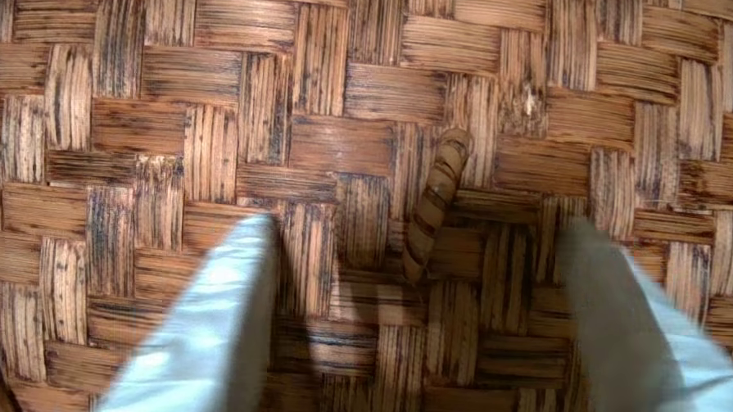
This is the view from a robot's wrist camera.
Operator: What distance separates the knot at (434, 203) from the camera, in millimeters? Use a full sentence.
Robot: The camera sees the knot at (434, 203) at a depth of 136 mm.
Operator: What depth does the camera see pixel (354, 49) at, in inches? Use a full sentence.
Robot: Pixel (354, 49) sits 5.4 in from the camera.
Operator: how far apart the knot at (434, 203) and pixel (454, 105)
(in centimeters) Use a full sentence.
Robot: The direct distance between the knot at (434, 203) and pixel (454, 105) works out to 2.6 cm.
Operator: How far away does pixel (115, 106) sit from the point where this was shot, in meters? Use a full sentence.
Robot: Relative to the camera, pixel (115, 106) sits at a depth of 0.139 m.
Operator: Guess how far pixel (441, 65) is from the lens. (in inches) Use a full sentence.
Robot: Seen from the camera, pixel (441, 65) lies at a depth of 5.4 in.
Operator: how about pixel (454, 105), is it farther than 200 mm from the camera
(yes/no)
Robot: No.
